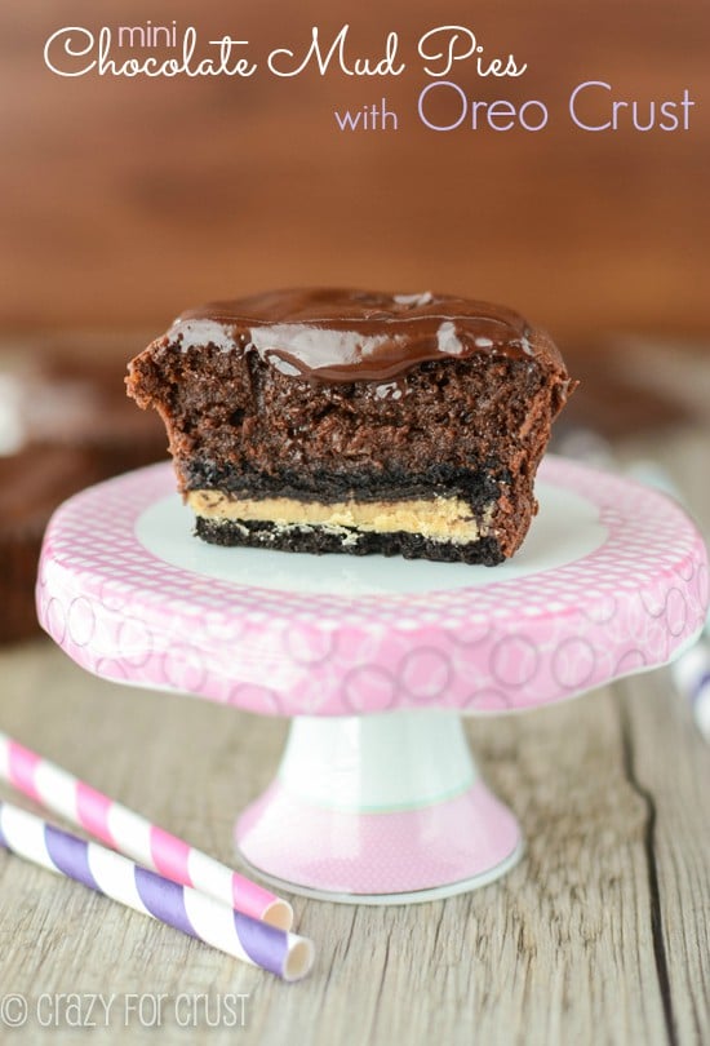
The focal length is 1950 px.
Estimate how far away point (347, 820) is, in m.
0.29
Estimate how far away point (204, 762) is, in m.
0.34
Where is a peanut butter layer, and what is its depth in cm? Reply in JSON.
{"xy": [353, 514], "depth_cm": 28.6}
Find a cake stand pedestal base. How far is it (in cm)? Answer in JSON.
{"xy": [378, 812], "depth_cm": 29.3}
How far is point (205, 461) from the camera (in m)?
0.29
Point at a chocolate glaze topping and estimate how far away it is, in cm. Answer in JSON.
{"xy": [356, 332], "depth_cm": 27.3}
